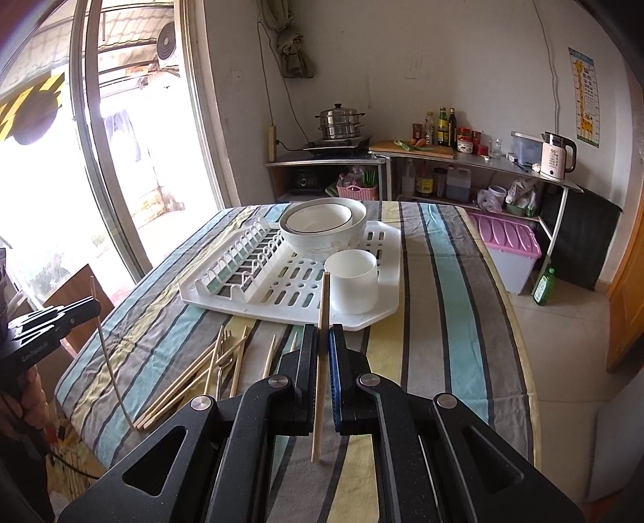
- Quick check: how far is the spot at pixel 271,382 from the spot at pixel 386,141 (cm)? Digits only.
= 156.5
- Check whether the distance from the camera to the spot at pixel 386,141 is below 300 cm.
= yes
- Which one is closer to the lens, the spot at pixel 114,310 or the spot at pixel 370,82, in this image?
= spot at pixel 114,310
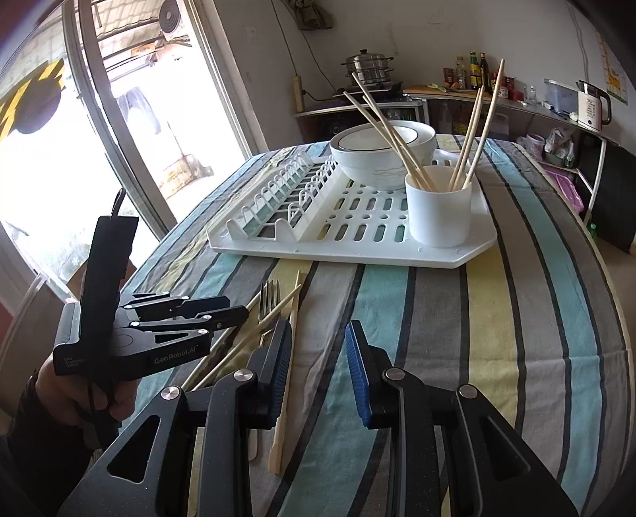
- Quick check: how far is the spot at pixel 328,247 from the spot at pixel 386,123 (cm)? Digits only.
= 14.8
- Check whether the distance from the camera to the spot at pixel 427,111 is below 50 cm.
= no
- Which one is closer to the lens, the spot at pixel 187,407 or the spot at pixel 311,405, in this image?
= spot at pixel 187,407
